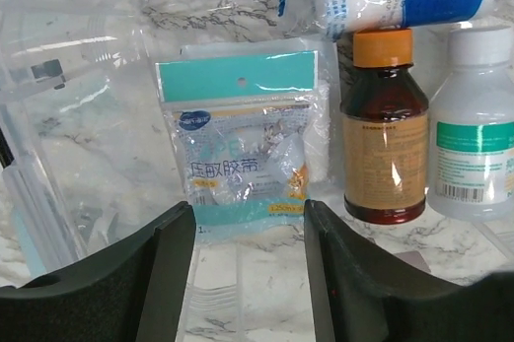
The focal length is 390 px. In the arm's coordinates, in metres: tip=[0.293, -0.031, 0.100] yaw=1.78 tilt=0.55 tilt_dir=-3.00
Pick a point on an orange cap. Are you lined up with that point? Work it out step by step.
Orange cap: at (387, 47)
Where the gripper would land: (247, 161)
Error right in the picture ≈ 0.066 m
Error up in the picture ≈ 0.057 m
Picture right, in the arm's axes = (cos(yaw), sin(yaw)) = (cos(1.78), sin(1.78)) = (-0.208, 0.978)
Picture up, in the arm's axes = (-sin(yaw), cos(yaw)) = (-0.978, -0.208)
Move = error right * picture right + error up * picture up = 0.066 * (-0.208, 0.978) + 0.057 * (-0.978, -0.208) = (-0.069, 0.053) m
Target = tip + move = (0.293, -0.031) + (-0.069, 0.053) = (0.224, 0.022) m
Length of the move = sqrt((-0.069)^2 + 0.053^2) = 0.087 m
Lined up (within 0.02 m)? 0.087 >= 0.02, so no
